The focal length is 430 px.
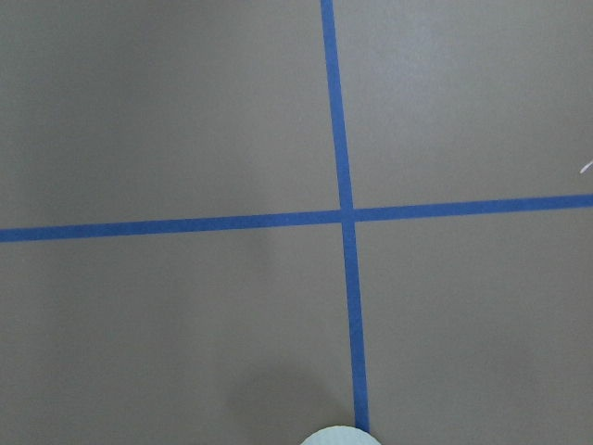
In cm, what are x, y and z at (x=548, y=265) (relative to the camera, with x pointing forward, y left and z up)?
(32.1, -18.8, -3.3)

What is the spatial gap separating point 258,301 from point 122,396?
0.384ft

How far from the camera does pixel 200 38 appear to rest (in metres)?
0.35

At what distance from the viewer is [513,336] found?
31.3cm

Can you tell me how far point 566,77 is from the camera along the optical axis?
0.34 meters

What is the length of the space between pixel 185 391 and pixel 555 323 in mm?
274

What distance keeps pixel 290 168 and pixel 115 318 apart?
17.1 cm

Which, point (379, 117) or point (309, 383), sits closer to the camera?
point (309, 383)

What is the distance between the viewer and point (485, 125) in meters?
0.34

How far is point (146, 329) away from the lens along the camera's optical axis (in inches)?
12.31

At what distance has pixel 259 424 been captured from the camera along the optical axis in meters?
0.30

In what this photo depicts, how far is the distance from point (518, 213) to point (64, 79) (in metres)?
0.37

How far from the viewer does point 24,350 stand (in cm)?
31.0

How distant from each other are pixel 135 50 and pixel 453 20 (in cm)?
26.0

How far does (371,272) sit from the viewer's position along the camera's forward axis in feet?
1.05

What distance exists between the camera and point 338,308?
31.6 cm

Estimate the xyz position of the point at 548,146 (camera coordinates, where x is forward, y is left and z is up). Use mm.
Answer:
(334, -197, 58)

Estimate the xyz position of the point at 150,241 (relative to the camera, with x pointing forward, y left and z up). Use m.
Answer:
(0.322, 0.111, -0.015)

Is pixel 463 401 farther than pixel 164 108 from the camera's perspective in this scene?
No

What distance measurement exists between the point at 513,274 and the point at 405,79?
0.17 meters

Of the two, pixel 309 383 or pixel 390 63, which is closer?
pixel 309 383
